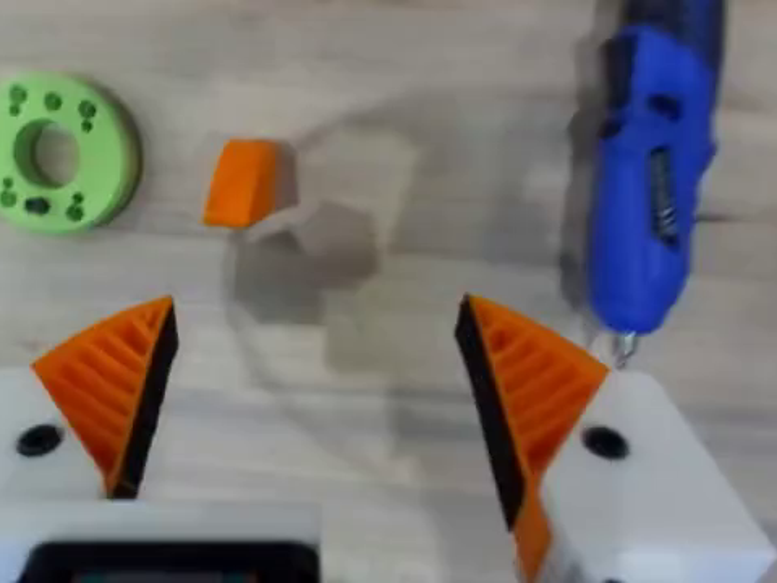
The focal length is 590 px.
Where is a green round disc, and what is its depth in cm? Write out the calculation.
Location: (39, 99)
Edges: (55, 75), (55, 232)
Size in the image = 232 - 75 = 157 px
Real size ~ 8.4 cm
Depth = focal length * real size / size in the image = 590 * 8.4 / 157 = 31.6 cm
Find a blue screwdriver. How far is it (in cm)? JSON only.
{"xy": [662, 54], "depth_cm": 28.1}
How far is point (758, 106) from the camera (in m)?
0.316
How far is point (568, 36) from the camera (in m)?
0.316
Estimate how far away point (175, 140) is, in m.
0.338
